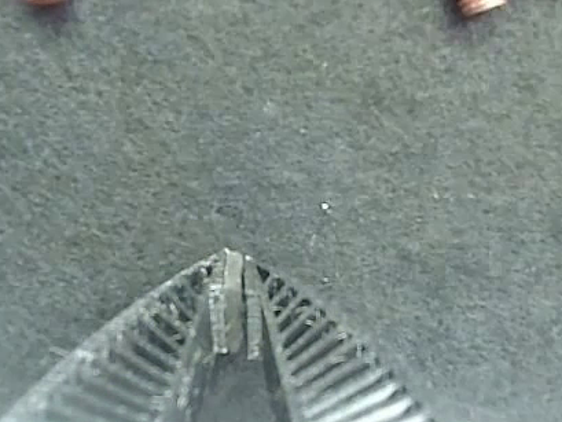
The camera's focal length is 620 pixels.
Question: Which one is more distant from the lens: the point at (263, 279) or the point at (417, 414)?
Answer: the point at (263, 279)

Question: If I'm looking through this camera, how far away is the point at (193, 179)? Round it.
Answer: 5 inches

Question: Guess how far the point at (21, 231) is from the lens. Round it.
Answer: 5 inches

